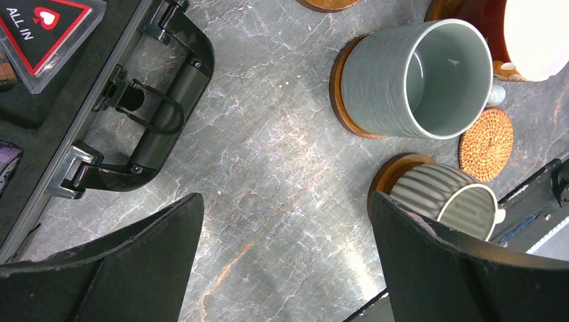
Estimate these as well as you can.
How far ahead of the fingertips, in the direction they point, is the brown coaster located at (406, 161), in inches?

About 5.2 inches

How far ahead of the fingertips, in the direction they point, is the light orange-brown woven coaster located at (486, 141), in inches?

About 7.1 inches

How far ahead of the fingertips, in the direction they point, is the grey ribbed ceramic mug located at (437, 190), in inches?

About 2.8 inches

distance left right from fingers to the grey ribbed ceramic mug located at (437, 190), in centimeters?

Right by 14.4 centimeters

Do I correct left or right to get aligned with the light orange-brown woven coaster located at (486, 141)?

Right

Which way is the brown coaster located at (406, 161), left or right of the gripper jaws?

Right

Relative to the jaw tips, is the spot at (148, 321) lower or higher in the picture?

Lower

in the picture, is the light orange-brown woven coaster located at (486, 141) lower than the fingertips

No

